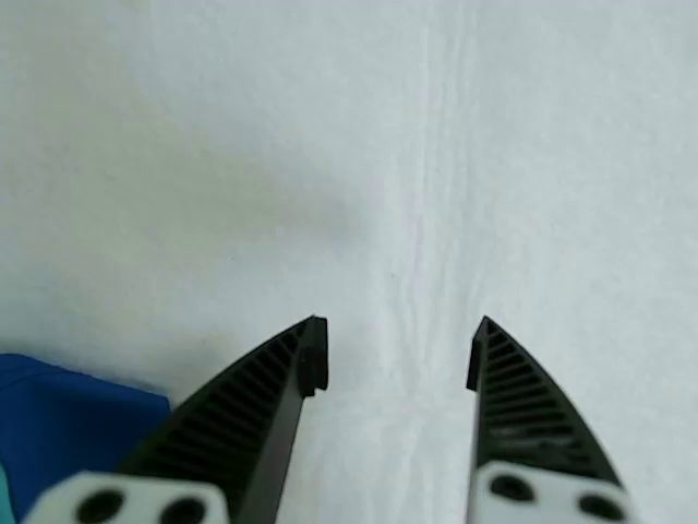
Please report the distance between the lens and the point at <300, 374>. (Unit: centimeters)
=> 11.7 centimeters.
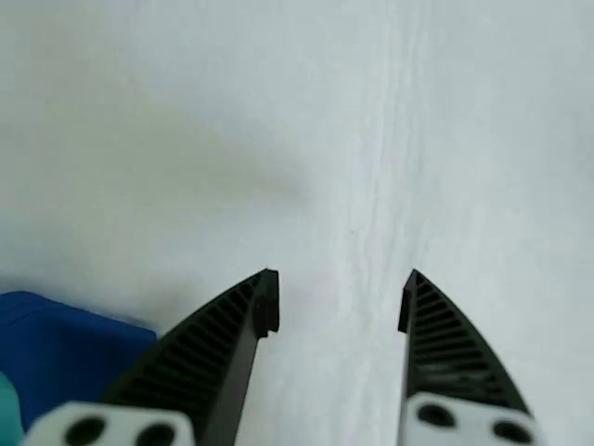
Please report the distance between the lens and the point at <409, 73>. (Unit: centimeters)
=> 16.2 centimeters.
